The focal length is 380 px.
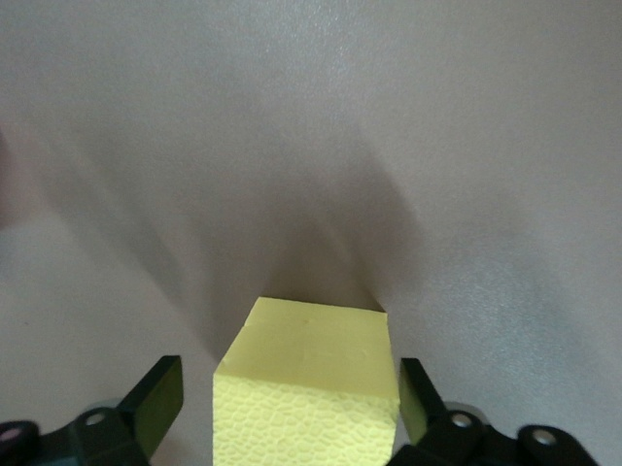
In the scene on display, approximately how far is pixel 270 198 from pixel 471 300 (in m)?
0.101

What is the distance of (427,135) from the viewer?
153mm

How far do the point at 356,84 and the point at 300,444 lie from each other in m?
0.134

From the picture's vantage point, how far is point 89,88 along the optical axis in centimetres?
16.4

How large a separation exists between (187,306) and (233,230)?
0.156 feet

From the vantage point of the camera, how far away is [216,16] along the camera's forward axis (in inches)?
5.93

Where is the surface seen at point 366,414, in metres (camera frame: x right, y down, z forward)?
(0.017, 0.056, 0.118)

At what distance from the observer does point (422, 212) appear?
0.162 metres

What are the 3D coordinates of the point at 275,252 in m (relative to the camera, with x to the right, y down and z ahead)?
(-0.018, 0.007, 0.174)

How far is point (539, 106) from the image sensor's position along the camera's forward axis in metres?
0.146

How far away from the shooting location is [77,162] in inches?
6.84

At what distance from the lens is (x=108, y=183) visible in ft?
0.573

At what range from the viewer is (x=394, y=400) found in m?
0.117

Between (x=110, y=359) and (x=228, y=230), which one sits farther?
(x=110, y=359)

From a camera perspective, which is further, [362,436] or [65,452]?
[362,436]

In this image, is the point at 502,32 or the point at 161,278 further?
the point at 161,278

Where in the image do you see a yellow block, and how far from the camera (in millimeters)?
(308, 387), 119 millimeters

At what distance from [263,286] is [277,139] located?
0.225ft
